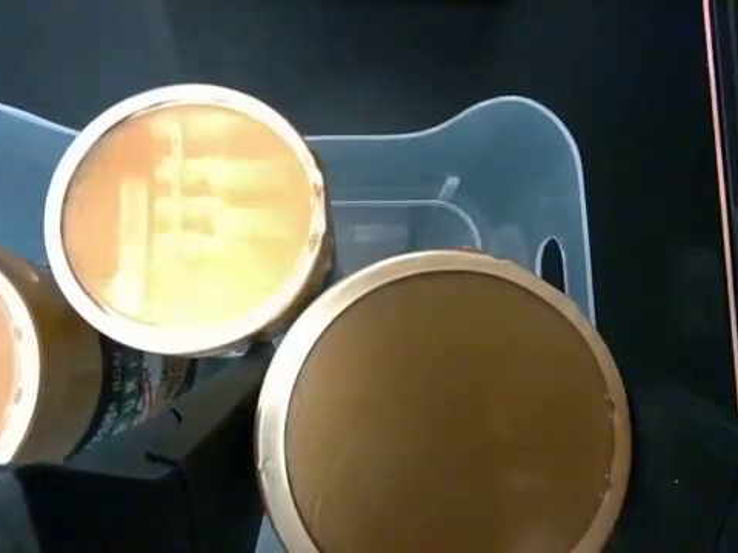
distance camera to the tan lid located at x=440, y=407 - 7.5 centimetres
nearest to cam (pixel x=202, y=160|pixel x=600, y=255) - Pixel x=202, y=160
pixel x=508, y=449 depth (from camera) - 7.5 centimetres
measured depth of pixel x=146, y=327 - 9.7 centimetres
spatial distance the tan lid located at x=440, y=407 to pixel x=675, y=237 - 20.5 centimetres
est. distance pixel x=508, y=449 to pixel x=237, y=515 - 4.2 centimetres
